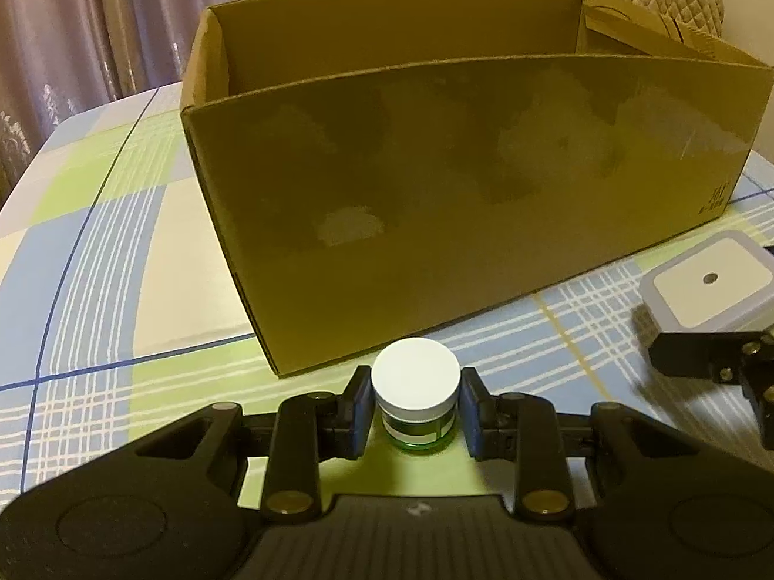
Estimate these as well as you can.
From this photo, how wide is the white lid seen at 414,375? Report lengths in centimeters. approx. 2.9 cm
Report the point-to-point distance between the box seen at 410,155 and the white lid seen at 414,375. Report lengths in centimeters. approx. 7.1 cm
